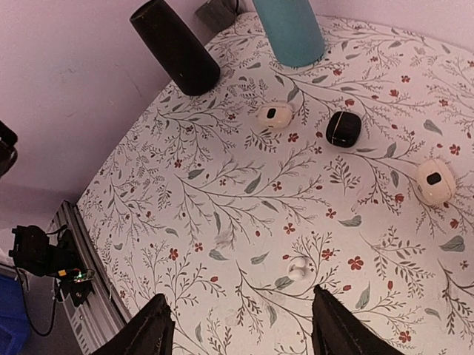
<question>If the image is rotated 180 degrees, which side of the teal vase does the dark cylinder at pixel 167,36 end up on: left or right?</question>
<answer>Right</answer>
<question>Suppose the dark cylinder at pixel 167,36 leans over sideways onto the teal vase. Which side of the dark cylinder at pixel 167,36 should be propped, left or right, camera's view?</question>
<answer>Right</answer>
